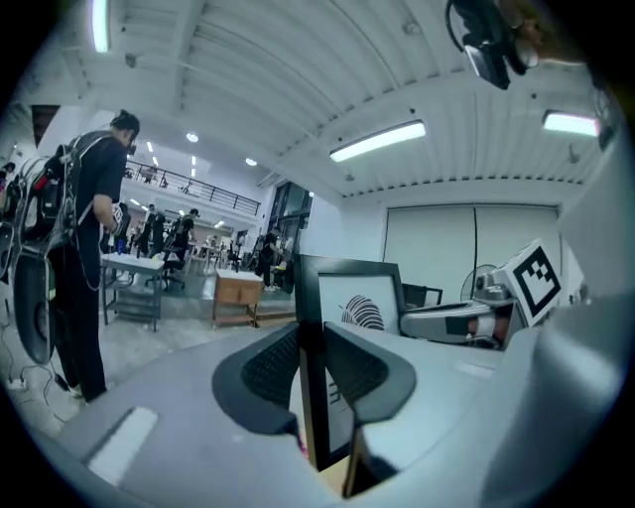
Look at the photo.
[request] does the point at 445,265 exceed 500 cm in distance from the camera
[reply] No
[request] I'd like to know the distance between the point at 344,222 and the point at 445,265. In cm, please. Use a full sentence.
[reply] The estimated distance from the point at 445,265 to the point at 344,222 is 245.3 cm.
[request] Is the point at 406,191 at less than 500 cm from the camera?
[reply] Yes
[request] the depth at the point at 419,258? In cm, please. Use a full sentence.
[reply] The estimated depth of the point at 419,258 from the camera is 254.9 cm.
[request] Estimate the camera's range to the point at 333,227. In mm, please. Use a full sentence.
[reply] From where the picture was taken, the point at 333,227 is about 3996 mm away.
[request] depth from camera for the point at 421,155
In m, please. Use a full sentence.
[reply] The point at 421,155 is at a depth of 1.713 m.
